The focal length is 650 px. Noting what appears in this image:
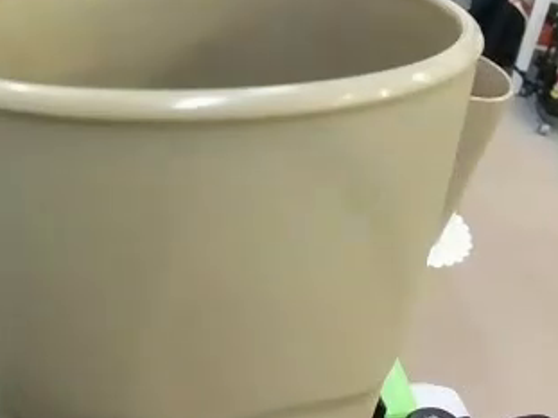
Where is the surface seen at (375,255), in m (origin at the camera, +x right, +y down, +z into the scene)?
(0.011, 0.005, 0.072)

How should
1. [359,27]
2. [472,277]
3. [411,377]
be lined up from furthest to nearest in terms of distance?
[472,277] > [411,377] > [359,27]

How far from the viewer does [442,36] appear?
0.09m

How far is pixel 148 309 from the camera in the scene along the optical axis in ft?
0.21

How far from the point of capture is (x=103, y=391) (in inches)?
2.84

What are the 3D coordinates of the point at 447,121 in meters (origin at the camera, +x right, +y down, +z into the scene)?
(0.019, -0.009, 0.071)

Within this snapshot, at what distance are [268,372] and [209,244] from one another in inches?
0.83

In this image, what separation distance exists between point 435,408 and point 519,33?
3.00 m

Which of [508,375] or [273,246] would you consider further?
[508,375]

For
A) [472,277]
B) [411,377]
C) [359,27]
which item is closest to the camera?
[359,27]

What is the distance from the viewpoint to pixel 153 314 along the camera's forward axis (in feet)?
0.21

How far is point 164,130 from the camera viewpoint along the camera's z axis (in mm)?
54

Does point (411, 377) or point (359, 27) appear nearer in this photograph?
point (359, 27)

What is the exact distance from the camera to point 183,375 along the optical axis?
7.1 centimetres

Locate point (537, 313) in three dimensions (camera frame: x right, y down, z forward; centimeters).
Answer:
(22.0, 9.0, 51.9)

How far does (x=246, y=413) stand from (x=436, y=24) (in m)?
0.06

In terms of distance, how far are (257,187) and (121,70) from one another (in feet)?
0.23

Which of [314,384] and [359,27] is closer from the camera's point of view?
[314,384]

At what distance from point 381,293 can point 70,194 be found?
0.130 feet

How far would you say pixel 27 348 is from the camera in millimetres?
71

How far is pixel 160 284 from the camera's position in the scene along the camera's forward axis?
0.205 feet

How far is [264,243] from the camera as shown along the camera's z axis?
2.46 inches
